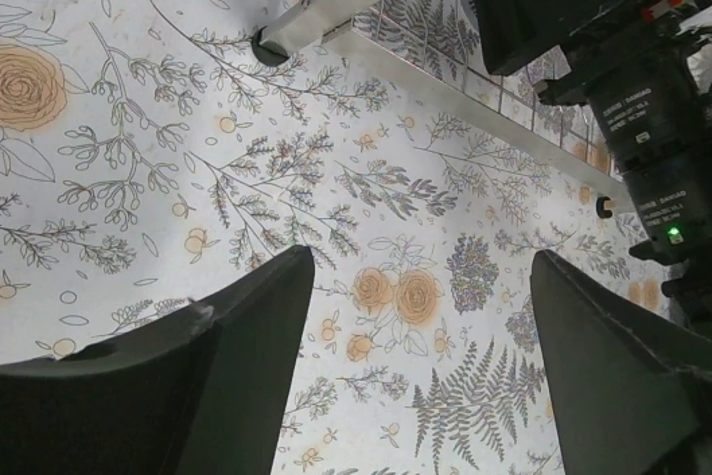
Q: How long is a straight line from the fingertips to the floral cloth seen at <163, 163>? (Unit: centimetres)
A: 18.5 centimetres in a straight line.
